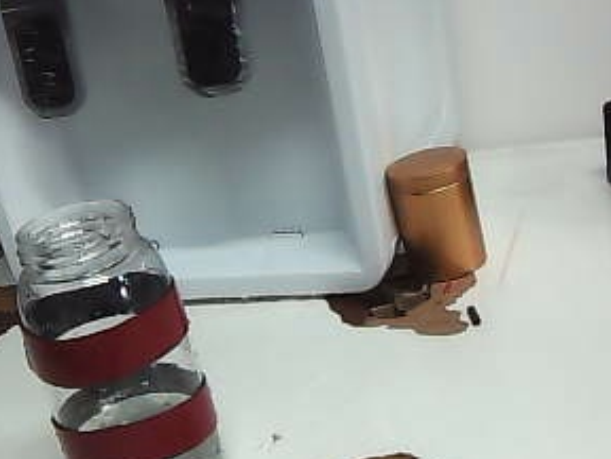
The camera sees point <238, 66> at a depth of 51 centimetres.
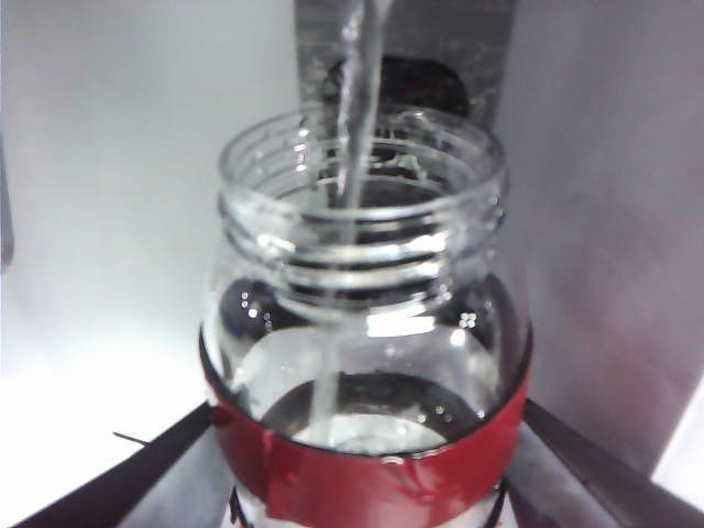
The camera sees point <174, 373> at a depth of 19 centimetres.
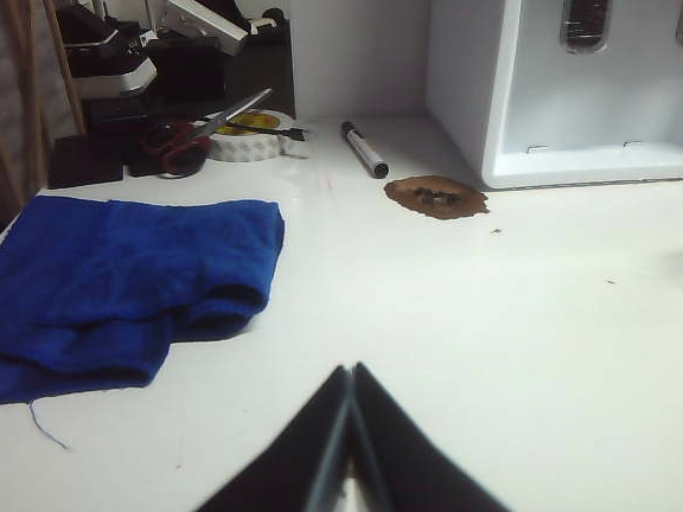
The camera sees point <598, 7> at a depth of 45 centimetres.
